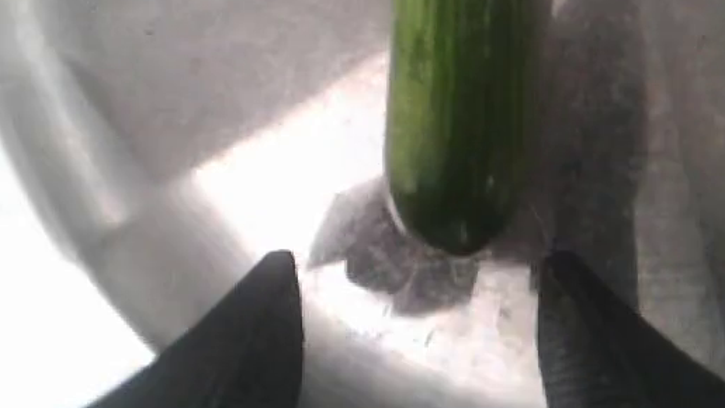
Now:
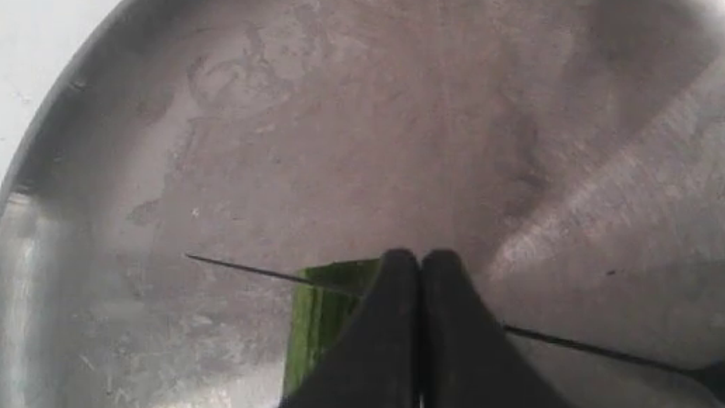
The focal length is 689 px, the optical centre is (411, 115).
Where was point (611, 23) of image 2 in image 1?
out of view
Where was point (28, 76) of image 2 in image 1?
out of view
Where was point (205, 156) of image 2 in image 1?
out of view
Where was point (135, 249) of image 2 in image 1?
out of view
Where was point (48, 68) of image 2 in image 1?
out of view
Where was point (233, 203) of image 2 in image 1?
out of view
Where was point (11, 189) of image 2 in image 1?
out of view
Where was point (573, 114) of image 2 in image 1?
out of view
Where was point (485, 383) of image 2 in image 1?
on the gripper
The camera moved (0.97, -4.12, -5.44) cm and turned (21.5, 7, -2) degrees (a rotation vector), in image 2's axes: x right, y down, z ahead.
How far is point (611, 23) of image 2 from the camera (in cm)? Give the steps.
Same point in image 1: out of view, so can't triangulate
Depth by eye ≈ 20.8 cm
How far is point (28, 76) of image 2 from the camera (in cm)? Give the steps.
Same point in image 1: out of view, so can't triangulate
Depth by eye ≈ 22.4 cm
